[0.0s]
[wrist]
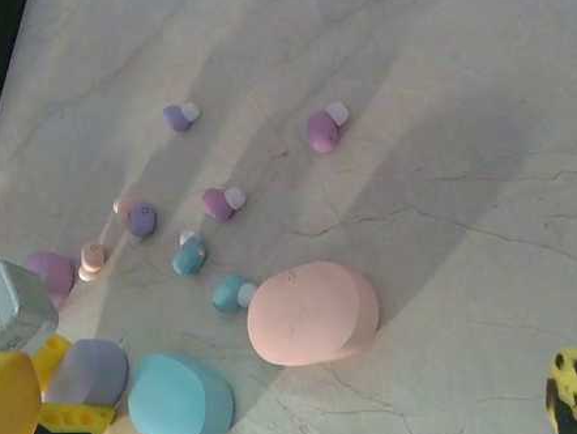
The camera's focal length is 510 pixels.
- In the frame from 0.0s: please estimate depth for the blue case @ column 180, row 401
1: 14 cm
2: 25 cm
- 2: 25 cm
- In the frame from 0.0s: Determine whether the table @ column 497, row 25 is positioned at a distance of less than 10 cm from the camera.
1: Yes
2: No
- 2: No
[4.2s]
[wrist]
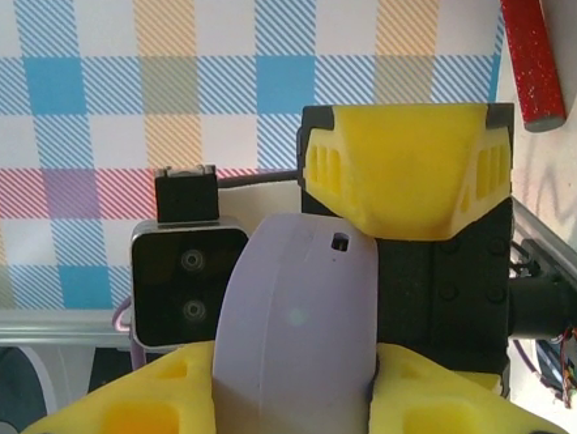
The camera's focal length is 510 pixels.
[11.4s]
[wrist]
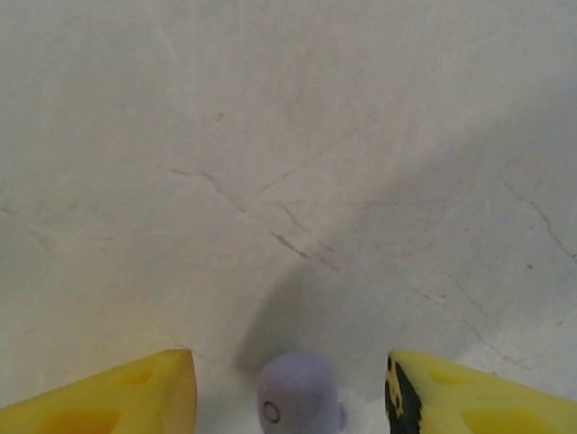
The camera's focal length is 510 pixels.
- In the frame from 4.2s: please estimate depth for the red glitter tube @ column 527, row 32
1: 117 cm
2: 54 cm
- 2: 54 cm
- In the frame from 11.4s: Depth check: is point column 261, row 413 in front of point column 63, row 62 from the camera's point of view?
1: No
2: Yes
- 1: No
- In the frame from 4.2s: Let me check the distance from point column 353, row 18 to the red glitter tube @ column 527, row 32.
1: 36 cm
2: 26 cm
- 2: 26 cm
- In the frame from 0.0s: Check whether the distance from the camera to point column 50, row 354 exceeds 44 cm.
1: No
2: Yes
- 1: No
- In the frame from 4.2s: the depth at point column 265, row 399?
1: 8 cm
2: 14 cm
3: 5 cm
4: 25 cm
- 1: 8 cm
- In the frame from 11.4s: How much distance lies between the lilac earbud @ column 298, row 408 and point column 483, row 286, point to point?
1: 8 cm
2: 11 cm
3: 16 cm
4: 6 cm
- 4: 6 cm
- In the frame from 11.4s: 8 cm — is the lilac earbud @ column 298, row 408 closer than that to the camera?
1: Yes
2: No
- 2: No
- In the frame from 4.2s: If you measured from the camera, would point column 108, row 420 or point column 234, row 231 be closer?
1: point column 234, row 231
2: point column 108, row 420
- 2: point column 108, row 420
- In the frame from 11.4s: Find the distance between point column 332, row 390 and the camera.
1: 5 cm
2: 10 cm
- 2: 10 cm
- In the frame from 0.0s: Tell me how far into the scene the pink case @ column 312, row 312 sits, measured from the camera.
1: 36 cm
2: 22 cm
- 2: 22 cm
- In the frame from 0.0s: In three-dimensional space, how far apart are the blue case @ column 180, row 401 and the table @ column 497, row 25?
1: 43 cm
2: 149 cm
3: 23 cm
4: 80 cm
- 3: 23 cm
